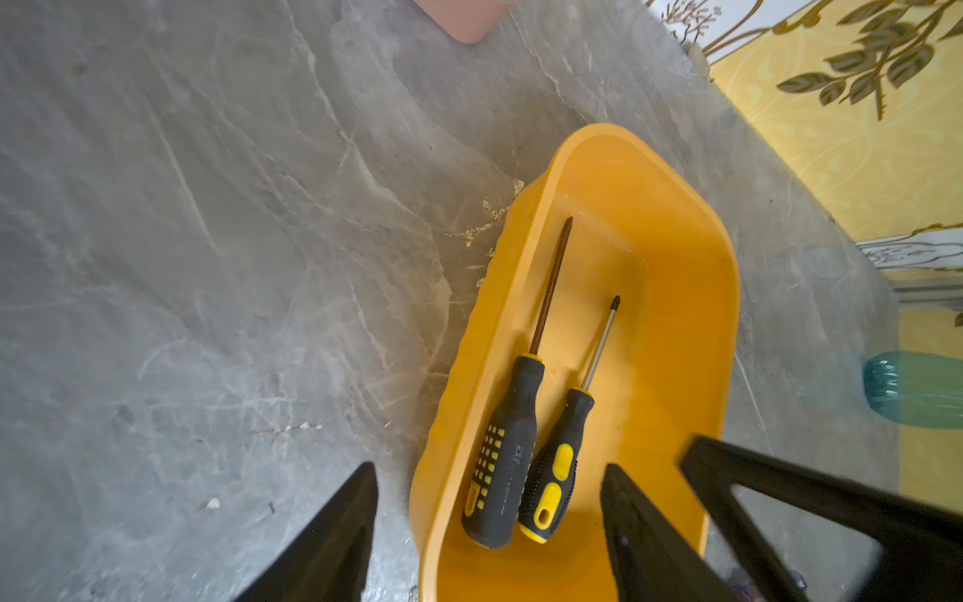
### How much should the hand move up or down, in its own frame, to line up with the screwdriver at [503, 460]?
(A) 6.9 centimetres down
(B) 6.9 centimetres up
A

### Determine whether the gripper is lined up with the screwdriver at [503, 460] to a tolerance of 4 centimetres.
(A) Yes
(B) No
B

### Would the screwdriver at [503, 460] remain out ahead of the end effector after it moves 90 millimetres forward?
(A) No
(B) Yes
A

